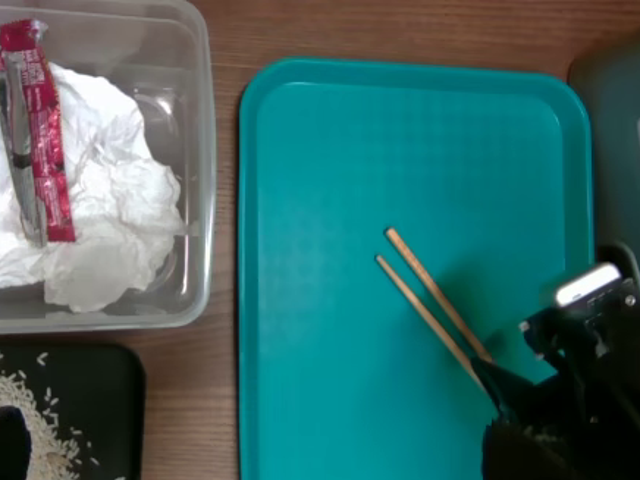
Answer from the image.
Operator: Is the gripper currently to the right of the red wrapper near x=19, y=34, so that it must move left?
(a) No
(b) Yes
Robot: b
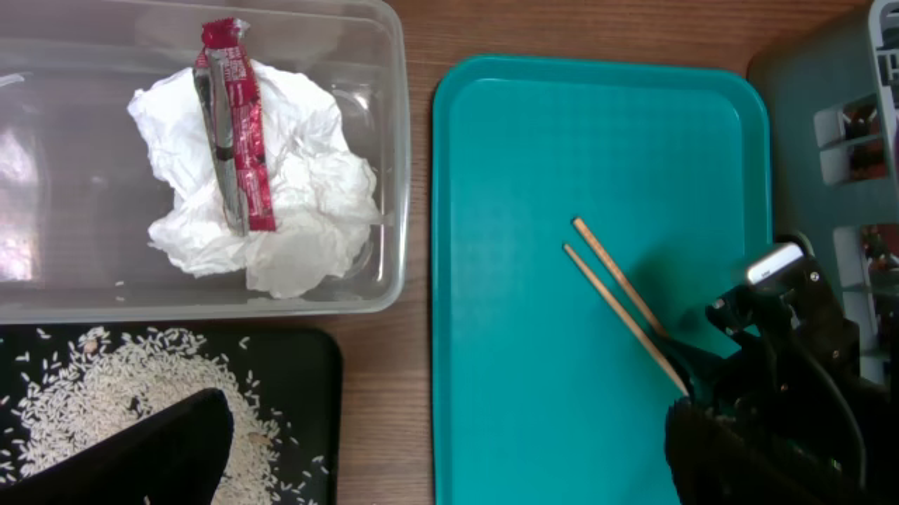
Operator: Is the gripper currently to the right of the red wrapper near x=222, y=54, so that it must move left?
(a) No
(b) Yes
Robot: b
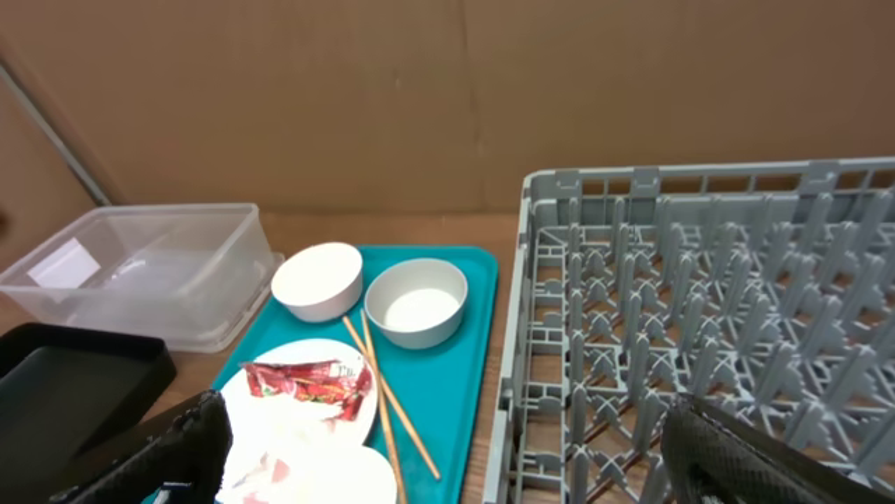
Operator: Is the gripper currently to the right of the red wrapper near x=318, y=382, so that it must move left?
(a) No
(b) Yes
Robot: b
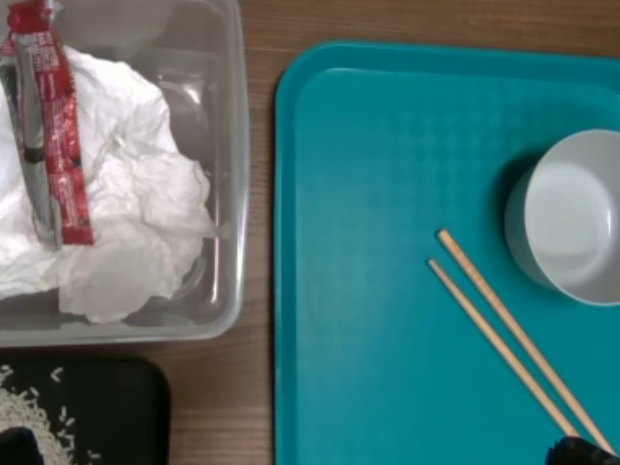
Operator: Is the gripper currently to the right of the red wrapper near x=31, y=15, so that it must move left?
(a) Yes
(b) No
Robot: a
